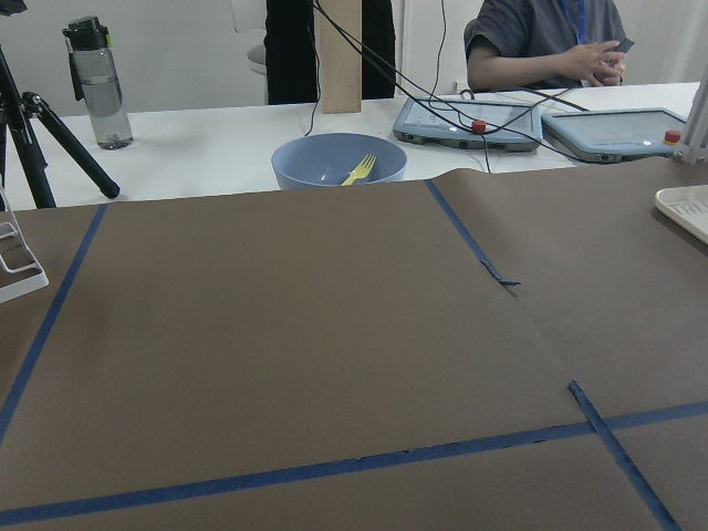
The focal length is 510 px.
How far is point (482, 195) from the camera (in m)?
0.629
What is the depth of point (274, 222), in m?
0.577
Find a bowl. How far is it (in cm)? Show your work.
Position in the image: (315, 160)
Endpoints: (272, 165), (404, 153)
Size in pixels = √((404 - 272)² + (165 - 153)²) = 133 px
Real size ≈ 19.3 cm
Distance = focal length · real size / size in pixels = 510 · 19.3 / 133 = 74.0 cm
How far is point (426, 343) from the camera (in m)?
0.417
